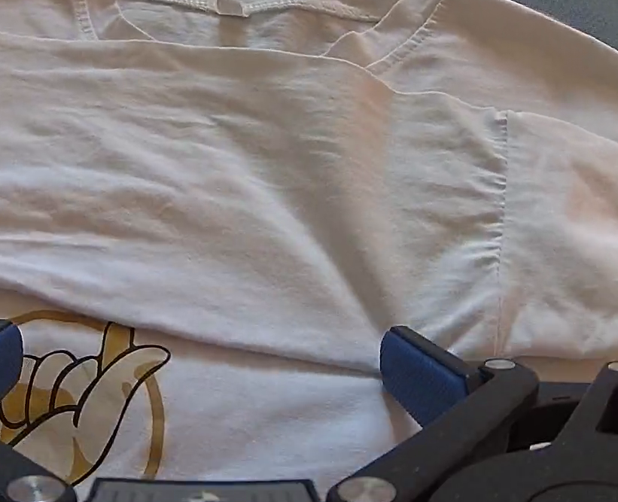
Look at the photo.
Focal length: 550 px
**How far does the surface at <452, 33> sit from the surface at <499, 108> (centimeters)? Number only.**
4.3

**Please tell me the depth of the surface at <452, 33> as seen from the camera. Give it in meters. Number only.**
0.224

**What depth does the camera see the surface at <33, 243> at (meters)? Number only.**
0.179

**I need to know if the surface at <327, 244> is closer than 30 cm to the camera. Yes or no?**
Yes

